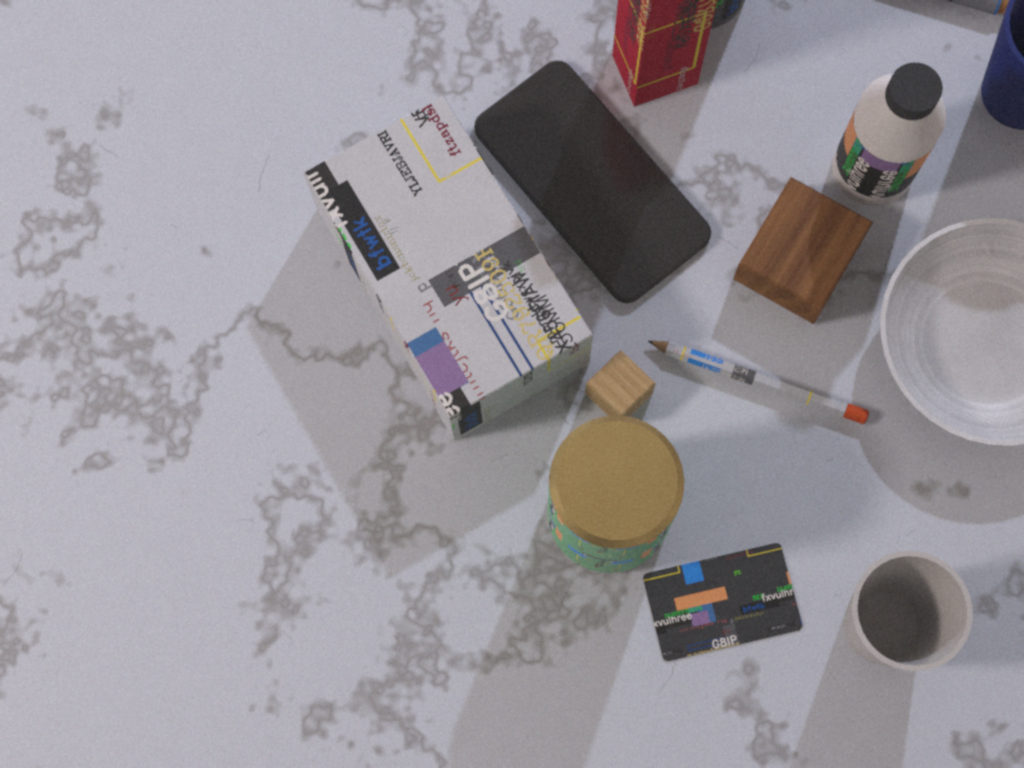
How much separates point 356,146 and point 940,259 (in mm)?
365

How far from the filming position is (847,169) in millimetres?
1057

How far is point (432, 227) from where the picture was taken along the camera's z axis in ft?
3.328

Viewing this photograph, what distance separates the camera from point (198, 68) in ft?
3.649

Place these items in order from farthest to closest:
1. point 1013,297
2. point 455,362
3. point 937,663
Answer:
point 1013,297
point 455,362
point 937,663

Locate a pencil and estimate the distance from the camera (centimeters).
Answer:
(762, 381), 104.9 centimeters

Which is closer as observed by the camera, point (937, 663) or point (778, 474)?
point (937, 663)

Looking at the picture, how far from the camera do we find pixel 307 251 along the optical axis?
1082mm

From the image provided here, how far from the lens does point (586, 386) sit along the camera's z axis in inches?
40.81

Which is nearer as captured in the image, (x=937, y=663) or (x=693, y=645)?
(x=937, y=663)

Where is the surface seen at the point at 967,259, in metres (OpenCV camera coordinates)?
(0.282, -0.077, 1.062)

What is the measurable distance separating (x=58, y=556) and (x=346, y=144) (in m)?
0.314

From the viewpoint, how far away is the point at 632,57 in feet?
3.450

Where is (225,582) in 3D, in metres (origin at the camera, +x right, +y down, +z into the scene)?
(-0.173, 0.120, 1.033)

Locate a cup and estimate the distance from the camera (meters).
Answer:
(908, 612), 1.020 meters

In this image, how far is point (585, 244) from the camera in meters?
1.072

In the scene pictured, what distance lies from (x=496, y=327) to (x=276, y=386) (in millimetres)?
154

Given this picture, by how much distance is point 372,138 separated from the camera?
1.028m

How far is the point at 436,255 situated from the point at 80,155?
25.8cm
